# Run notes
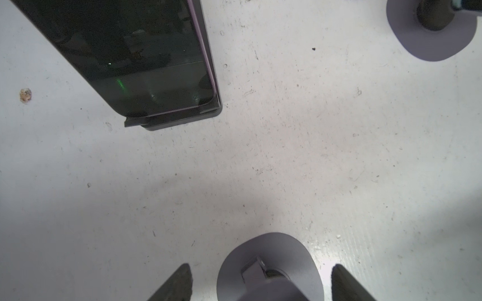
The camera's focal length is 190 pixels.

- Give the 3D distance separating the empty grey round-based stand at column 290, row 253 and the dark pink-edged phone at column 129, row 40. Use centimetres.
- About 17.3 cm
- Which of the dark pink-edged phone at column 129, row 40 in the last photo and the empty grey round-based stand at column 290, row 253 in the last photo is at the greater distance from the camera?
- The empty grey round-based stand
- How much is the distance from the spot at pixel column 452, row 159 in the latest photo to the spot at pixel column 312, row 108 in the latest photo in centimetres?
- About 13.3 cm
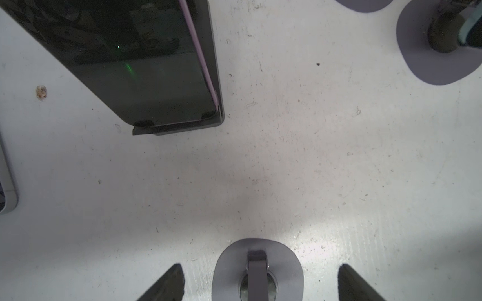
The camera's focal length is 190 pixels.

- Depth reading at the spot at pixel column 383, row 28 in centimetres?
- About 18.1 cm
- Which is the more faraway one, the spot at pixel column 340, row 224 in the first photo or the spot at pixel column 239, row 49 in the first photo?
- The spot at pixel column 239, row 49 in the first photo
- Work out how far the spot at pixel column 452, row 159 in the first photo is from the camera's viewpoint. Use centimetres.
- About 15.5 cm
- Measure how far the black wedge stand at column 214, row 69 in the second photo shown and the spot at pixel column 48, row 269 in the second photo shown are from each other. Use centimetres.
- About 23.0 cm
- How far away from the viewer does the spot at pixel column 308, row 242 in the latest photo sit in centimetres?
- About 16.5 cm
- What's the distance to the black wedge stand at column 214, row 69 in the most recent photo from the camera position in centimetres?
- About 18.3 cm
